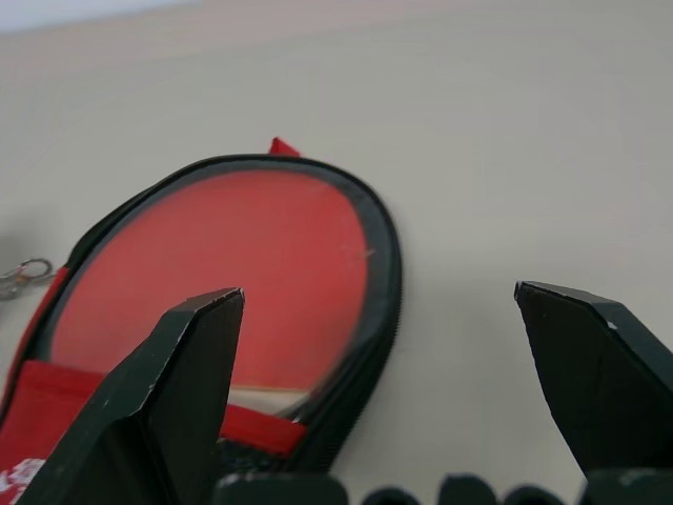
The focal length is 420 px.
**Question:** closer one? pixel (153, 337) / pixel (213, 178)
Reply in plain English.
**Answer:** I'd say pixel (153, 337).

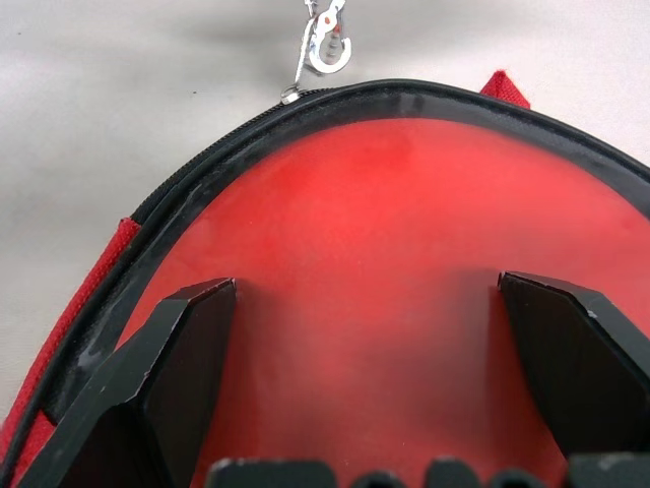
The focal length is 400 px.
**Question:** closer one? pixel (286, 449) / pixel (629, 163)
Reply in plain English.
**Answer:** I'd say pixel (286, 449).

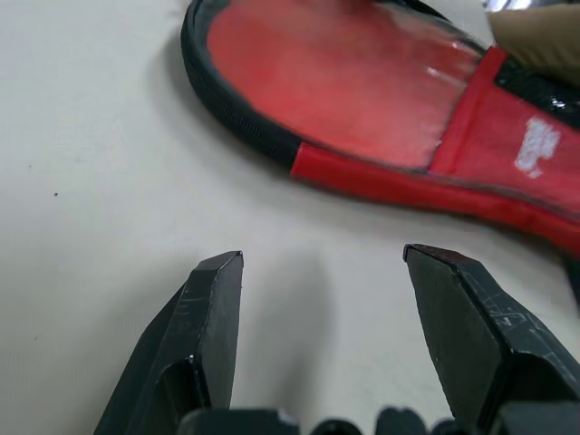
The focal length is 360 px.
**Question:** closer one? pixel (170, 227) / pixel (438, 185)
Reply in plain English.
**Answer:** I'd say pixel (170, 227).

